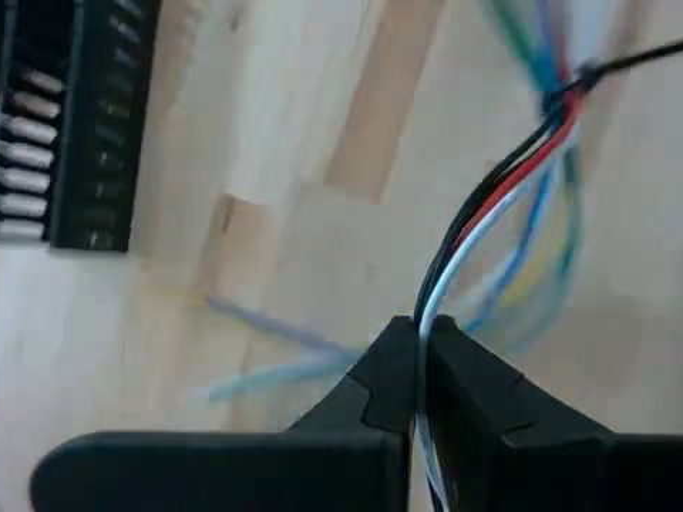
Query: is the camera less than 10 cm away from pixel (397,276)
Yes or no?
Result: no
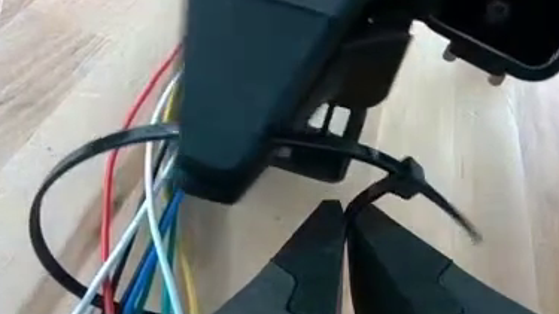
Query: is the camera less than 10 cm away from pixel (57,161)
Yes or no?
Result: no
